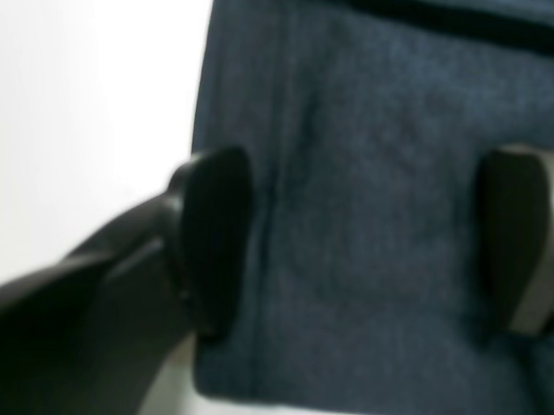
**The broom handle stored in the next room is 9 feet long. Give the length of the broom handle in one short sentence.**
The broom handle is 9 feet long.

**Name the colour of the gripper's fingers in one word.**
Black

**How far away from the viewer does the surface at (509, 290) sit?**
About 8.1 cm.

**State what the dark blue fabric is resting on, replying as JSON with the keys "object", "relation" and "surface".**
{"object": "dark blue fabric", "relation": "on", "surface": "white surface"}

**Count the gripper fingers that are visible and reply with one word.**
Two

